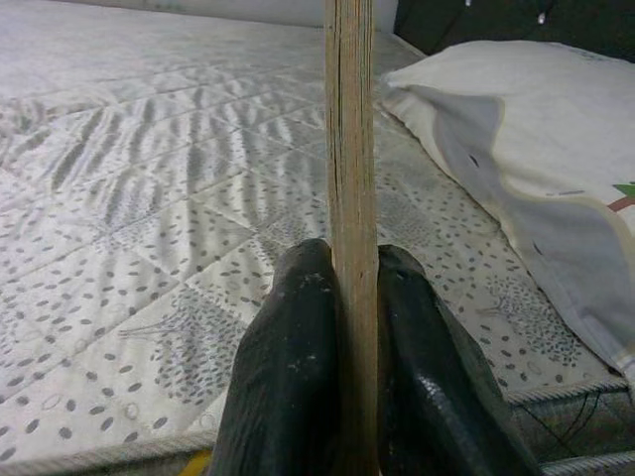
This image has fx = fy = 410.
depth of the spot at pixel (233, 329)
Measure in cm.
31.6
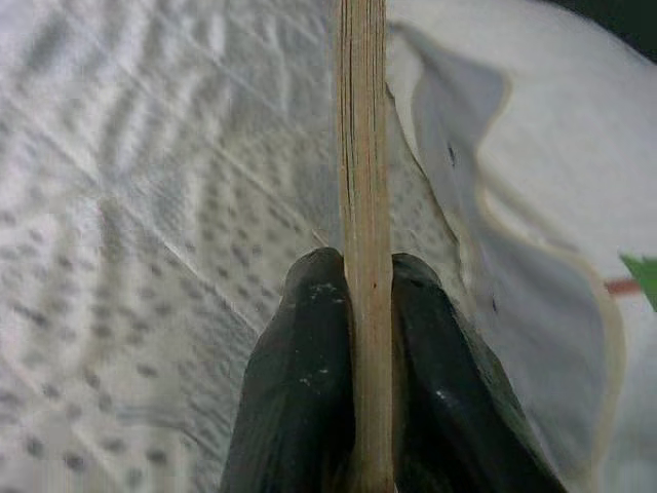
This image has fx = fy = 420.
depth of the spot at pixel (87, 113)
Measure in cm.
30.6
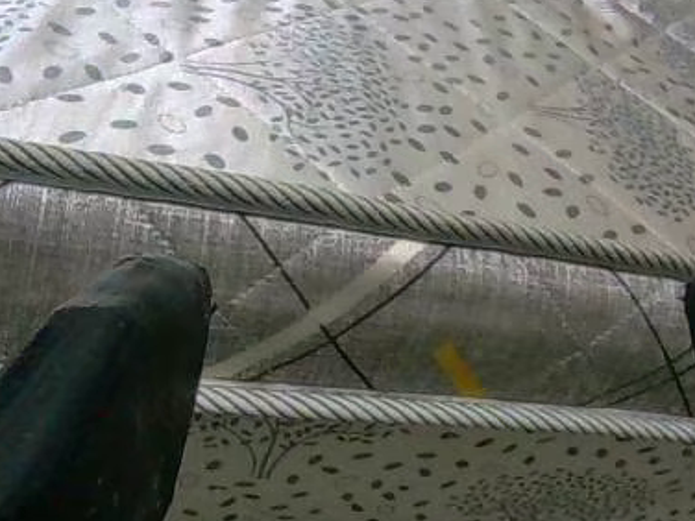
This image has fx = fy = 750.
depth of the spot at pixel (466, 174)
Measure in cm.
29.5
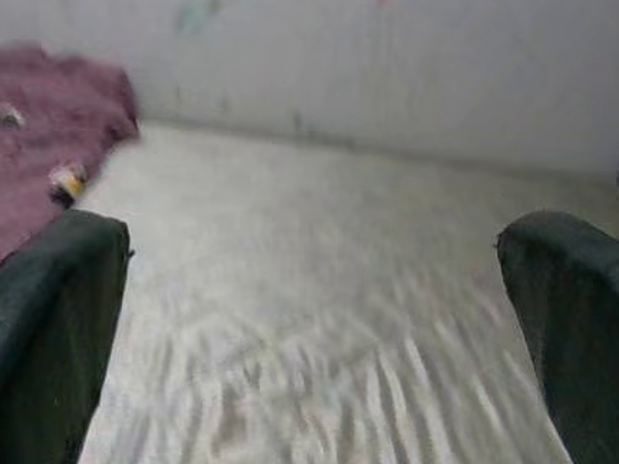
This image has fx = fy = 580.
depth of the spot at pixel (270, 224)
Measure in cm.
103.0
